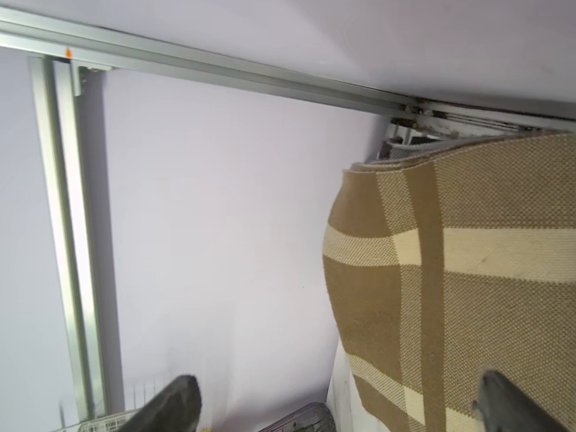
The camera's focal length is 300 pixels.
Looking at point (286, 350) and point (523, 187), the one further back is point (286, 350).
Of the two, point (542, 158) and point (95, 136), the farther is point (95, 136).
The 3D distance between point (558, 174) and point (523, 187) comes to 2 cm.
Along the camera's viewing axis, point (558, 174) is 16 cm out.
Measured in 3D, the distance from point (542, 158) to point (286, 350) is 52 cm.
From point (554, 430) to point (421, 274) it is 19 cm.
